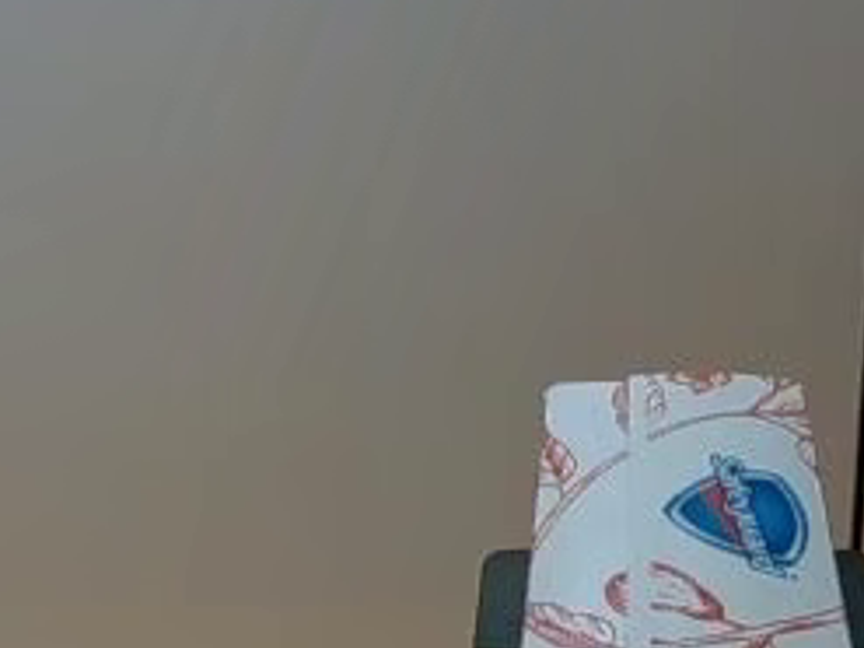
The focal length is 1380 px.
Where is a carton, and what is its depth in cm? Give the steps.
Position in the image: (683, 614)
Endpoints: (519, 637), (847, 624)
Apparent span = √((847 − 519)² + (637 − 624)²) = 328 px
True span ≈ 3.5 cm
Distance from the camera = focal length × true span ÷ apparent span = 1380 × 3.5 ÷ 328 = 14.7 cm
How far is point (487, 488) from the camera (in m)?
0.441
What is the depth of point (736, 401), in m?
0.168
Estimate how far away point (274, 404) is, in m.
0.434
